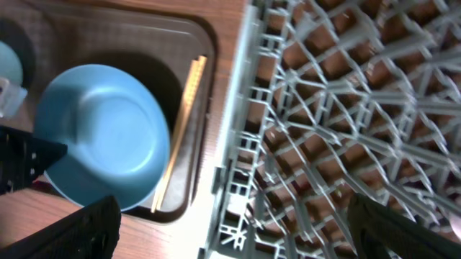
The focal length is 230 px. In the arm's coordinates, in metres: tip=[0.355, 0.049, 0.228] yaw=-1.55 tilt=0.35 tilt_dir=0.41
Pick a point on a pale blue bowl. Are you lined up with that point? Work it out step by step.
Pale blue bowl: pixel (99, 114)
Where the gripper would land: (251, 137)
Gap right in the image: about -0.233 m
Gap up in the image: about 0.026 m
Image right, in the arm's axes = (cos(yaw), sin(yaw)) = (cos(-1.55), sin(-1.55)) = (0.021, -1.000)
Image up, in the arm's axes = (-sin(yaw), cos(yaw)) = (1.000, 0.021)
Move = gap right * image right + gap up * image up = -0.233 * (0.021, -1.000) + 0.026 * (1.000, 0.021) = (0.021, 0.234) m
New position = tip + move = (0.355, 0.049) + (0.021, 0.234) = (0.376, 0.283) m
Length of the move = sqrt(0.021^2 + 0.234^2) = 0.235 m
Lined up (within 0.02 m)? 0.235 >= 0.02, so no
